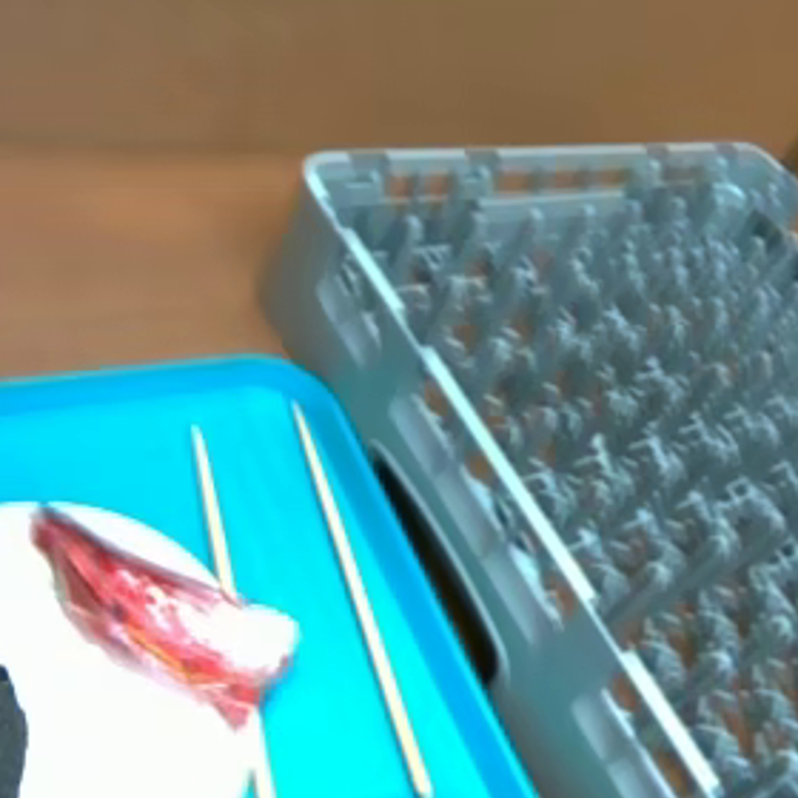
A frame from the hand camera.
Can you estimate how long the red-and-silver wrapper is in cm? Number only.
10.9
Looking at this photo, what's the depth of the red-and-silver wrapper in cm? Number only.
41.4
How wide does the red-and-silver wrapper measure in cm? Number only.
4.2
